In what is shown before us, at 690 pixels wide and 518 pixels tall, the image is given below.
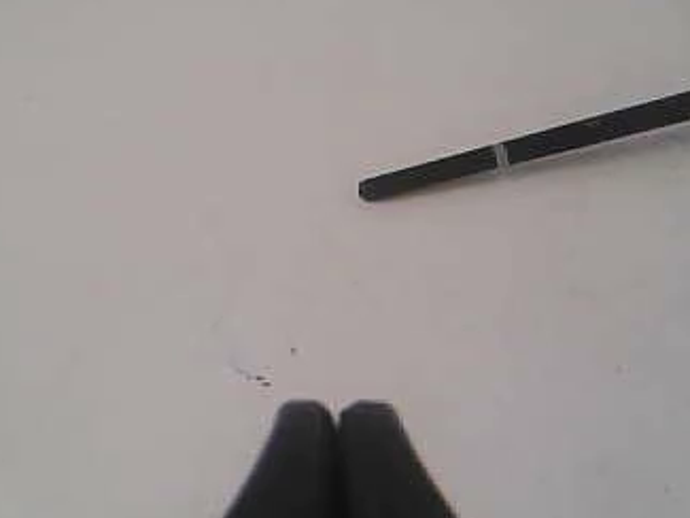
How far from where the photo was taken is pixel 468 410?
322mm

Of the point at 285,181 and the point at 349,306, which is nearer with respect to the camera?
the point at 349,306

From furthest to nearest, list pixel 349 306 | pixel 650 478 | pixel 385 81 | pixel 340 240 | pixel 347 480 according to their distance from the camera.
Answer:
pixel 385 81, pixel 340 240, pixel 349 306, pixel 650 478, pixel 347 480

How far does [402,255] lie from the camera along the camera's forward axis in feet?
1.24

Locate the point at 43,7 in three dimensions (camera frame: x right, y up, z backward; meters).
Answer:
(-0.167, 0.139, -0.568)

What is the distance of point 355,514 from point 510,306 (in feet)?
0.87

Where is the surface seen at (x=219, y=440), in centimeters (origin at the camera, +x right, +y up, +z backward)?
(-3.8, -5.5, -32.2)

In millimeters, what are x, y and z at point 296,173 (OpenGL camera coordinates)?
(-20, 35, -423)

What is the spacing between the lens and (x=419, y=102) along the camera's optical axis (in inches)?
17.81

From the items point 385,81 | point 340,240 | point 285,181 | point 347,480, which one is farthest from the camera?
point 385,81

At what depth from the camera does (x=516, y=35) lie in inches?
19.15

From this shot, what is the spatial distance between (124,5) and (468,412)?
34.0 cm

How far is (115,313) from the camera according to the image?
370 millimetres

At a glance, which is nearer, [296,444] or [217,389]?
[296,444]

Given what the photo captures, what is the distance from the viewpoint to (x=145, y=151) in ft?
1.47

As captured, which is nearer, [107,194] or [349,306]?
[349,306]

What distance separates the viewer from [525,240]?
0.38 metres

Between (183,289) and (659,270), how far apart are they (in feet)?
0.54

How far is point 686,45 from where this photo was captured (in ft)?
1.52

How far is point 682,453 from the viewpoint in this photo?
0.30 meters

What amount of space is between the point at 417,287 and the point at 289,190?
0.256 ft

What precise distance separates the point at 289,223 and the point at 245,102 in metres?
0.09

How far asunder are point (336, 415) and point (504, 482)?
0.656ft
